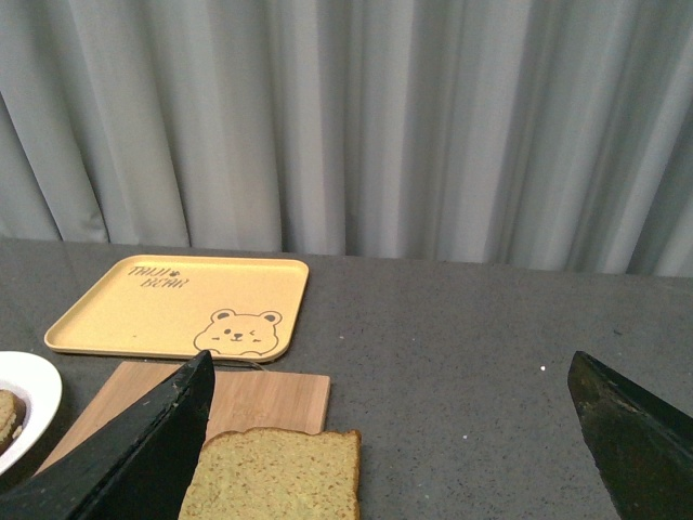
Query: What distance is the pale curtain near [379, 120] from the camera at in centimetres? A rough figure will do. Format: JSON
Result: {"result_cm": 65}
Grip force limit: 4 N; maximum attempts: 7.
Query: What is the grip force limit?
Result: The grip force limit is 4 N.
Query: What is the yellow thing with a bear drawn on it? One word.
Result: Tray
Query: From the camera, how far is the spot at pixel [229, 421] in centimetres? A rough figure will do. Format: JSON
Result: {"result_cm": 42}
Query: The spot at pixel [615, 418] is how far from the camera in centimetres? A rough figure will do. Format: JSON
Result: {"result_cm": 8}
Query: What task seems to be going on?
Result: The gripper seems to be handling slices of bread.
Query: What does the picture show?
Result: A dark table in front of a grey curtain holds a yellow tray with a bear drawing, a wooden board, a slice of bread and a white plate with food on it, with two dark gripper fingers in the foreground.
